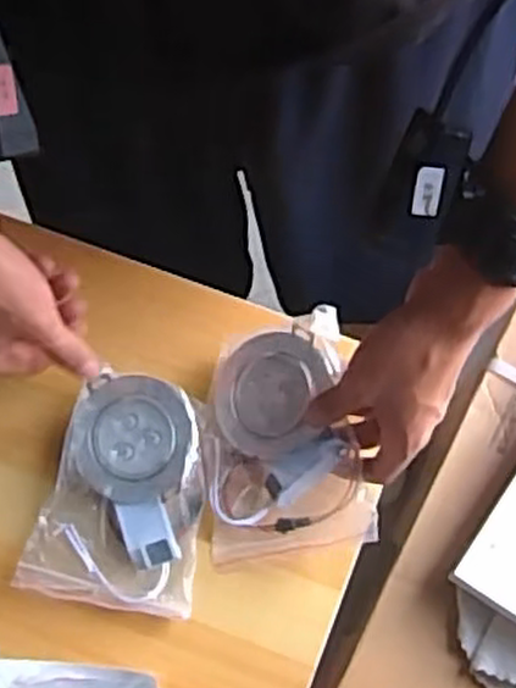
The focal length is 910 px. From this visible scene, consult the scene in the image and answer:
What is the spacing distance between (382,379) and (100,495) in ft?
0.669

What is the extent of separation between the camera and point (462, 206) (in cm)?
44.4

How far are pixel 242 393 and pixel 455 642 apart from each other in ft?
1.214

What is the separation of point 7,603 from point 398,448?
0.907 ft

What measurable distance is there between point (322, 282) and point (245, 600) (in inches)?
11.87

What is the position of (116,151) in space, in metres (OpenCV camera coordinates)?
(-0.086, -0.116, 0.580)

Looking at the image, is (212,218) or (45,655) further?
(212,218)

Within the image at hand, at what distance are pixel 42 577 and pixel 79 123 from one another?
0.279 metres

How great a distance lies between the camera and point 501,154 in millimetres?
434

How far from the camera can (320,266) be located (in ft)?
2.468

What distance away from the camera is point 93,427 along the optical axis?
1.951 feet

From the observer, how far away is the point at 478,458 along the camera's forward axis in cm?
85.5

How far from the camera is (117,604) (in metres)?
0.572

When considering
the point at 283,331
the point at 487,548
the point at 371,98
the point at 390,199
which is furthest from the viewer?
the point at 487,548

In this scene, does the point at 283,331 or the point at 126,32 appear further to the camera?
the point at 283,331

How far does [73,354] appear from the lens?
21.92 inches

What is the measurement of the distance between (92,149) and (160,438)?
0.183 meters

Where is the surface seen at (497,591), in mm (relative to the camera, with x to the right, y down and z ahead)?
(205, 212, 761)

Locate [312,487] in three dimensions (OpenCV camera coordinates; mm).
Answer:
(35, 91, 574)

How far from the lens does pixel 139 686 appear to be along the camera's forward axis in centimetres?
54.7

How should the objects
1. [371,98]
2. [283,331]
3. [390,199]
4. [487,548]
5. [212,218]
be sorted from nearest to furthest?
[390,199]
[371,98]
[283,331]
[212,218]
[487,548]

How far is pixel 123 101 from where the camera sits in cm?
51.7
